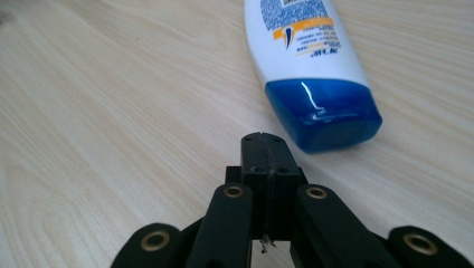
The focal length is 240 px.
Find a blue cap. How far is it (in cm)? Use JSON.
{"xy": [324, 108], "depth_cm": 11.7}
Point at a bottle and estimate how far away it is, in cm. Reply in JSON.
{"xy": [311, 75], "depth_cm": 12.6}
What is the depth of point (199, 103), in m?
0.168
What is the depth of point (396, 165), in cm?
13.0
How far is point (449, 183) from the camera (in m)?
0.122
